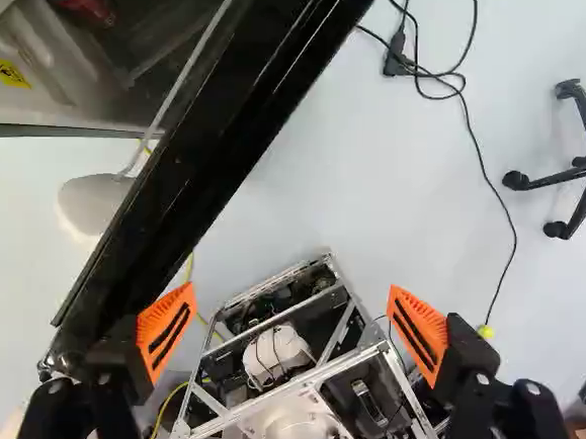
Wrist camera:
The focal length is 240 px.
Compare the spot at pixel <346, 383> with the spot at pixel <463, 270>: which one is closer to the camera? the spot at pixel <346, 383>
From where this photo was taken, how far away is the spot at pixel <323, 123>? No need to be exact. 0.88 m
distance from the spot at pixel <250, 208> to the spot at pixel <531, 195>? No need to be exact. 1.21 m
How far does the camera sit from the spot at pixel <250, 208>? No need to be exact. 0.92 m
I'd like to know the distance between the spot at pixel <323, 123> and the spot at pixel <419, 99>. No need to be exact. 0.36 m
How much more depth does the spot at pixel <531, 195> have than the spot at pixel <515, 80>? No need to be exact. 0.15 m
